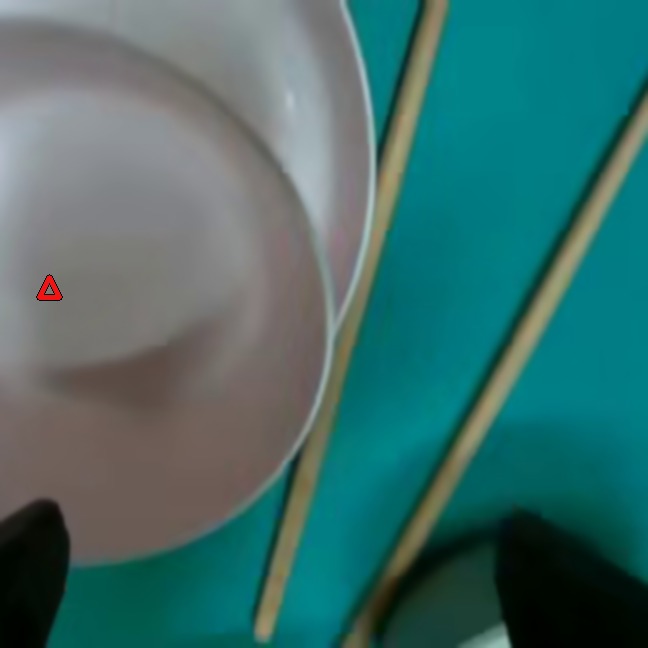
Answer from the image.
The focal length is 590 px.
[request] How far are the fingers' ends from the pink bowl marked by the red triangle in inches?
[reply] 4.2
